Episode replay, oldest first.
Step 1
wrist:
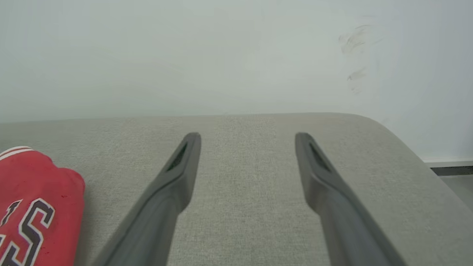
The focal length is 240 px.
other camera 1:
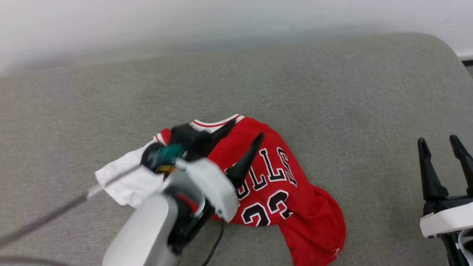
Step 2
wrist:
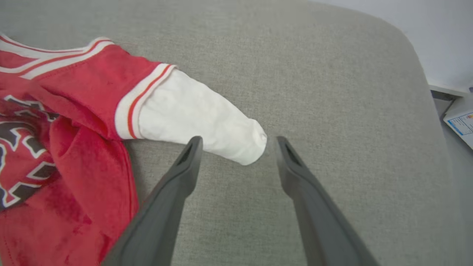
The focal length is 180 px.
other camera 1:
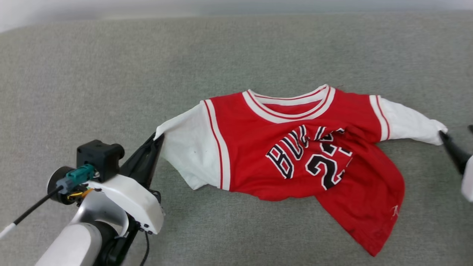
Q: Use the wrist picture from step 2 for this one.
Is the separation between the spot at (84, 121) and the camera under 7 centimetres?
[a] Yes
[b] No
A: [b]
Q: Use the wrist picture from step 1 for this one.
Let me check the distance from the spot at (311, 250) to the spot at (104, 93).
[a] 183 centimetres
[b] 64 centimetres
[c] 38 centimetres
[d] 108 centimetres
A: [b]
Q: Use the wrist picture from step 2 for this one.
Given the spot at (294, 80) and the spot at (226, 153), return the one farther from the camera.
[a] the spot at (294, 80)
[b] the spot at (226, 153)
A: [a]
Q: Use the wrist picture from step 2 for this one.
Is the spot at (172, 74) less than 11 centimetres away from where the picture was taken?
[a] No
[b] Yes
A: [a]
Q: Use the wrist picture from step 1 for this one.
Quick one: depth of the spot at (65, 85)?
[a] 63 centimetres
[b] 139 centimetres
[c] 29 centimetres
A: [a]
